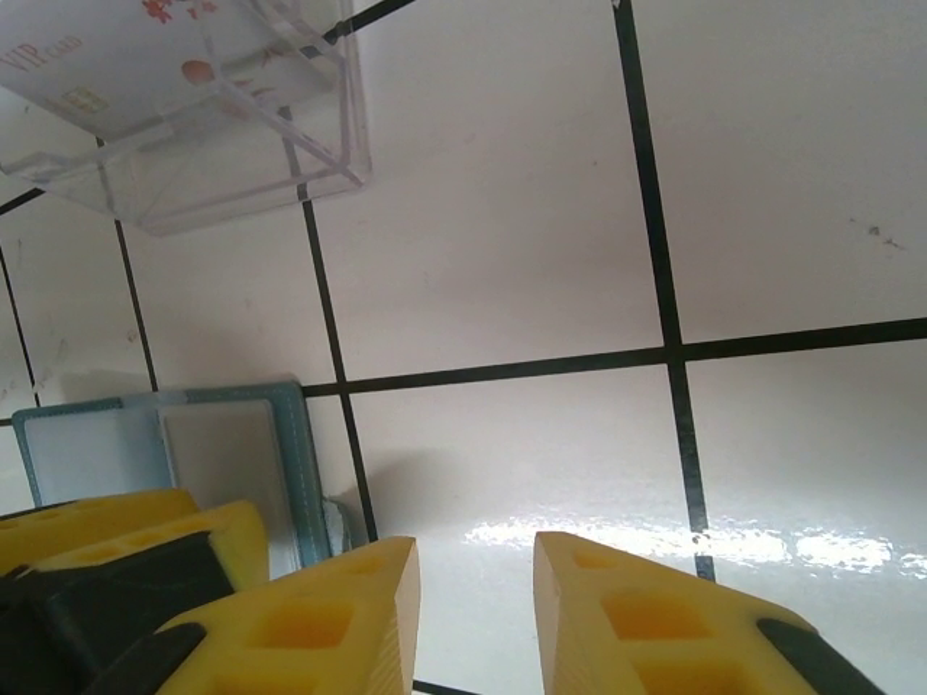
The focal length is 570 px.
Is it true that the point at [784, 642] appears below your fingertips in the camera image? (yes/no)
Yes
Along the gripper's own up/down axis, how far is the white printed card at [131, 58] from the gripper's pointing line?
Up by 8 centimeters
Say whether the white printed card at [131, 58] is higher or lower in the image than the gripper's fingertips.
Higher
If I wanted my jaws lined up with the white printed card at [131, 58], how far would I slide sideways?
Left by 9 centimeters
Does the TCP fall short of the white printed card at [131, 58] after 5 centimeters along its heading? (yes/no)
Yes
